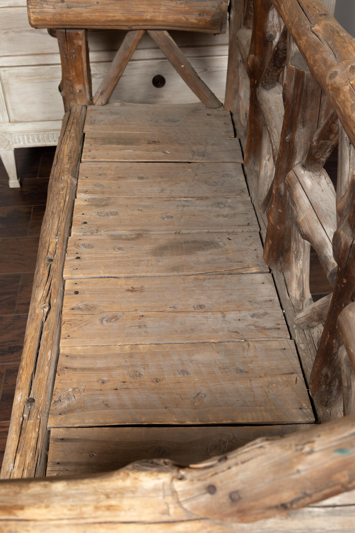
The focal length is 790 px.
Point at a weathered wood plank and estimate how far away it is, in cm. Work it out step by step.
Pixel: (148, 445)
Edge pixels: (50, 453), (307, 426)
Size in the image = sqrt((307 - 50)**2 + (453 - 426)**2) = 258 px
Actual size ~ 49.0 cm
Depth = focal length * actual size / size in the image = 790 * 49.0 / 258 = 150.0 cm
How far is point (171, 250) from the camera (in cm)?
188.1
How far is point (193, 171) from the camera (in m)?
2.15
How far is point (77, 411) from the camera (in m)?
1.54
